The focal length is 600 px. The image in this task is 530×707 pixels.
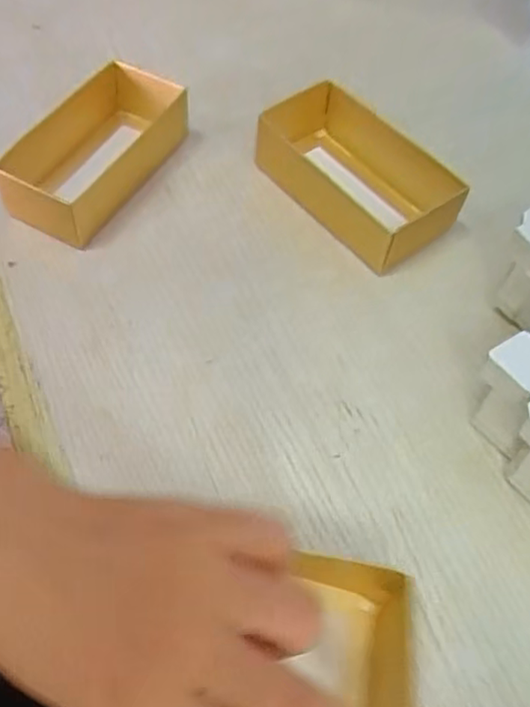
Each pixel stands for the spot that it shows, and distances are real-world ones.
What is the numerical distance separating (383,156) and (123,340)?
18.6cm

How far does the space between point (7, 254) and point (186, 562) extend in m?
0.261

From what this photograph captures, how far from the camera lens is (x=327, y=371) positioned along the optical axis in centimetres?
32.5

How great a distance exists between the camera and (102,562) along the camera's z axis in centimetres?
16.0

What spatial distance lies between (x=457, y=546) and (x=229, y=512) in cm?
14.3

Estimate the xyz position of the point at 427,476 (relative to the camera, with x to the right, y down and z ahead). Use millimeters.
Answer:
(75, 62, 291)

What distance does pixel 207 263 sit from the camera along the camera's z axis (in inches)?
14.34

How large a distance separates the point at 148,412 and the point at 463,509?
0.158 meters

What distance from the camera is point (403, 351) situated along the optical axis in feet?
1.106

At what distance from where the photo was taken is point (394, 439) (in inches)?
11.92

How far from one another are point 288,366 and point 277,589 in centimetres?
17.6

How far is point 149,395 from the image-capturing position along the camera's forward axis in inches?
12.23

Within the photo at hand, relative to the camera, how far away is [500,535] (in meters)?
0.275

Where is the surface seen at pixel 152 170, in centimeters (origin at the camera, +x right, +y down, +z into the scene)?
(-7.3, -10.4, 40.3)

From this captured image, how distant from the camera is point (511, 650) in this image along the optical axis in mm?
242

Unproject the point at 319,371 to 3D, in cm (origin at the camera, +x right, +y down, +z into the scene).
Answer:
(2.6, 1.5, 32.4)

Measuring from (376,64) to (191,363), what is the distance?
1.033 ft

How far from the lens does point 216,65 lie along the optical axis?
1.599ft
